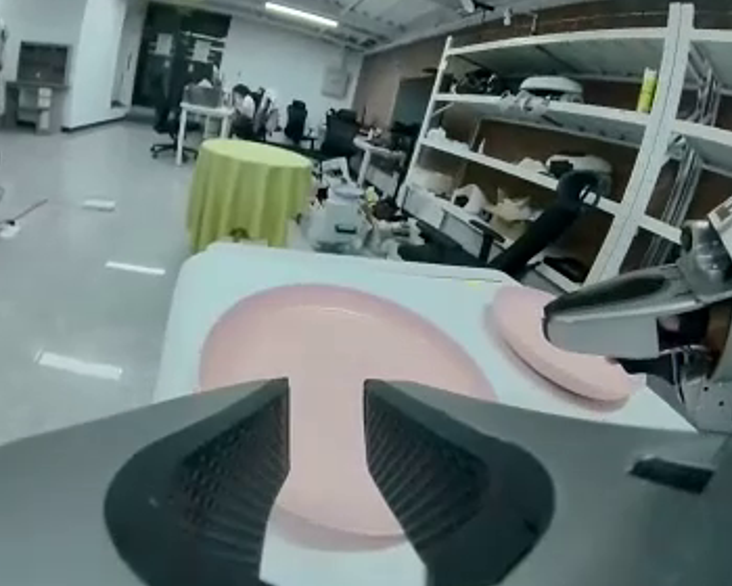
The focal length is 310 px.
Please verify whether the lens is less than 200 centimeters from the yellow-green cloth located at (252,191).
yes
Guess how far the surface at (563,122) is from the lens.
179 centimeters
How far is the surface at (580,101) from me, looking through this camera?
157 centimeters
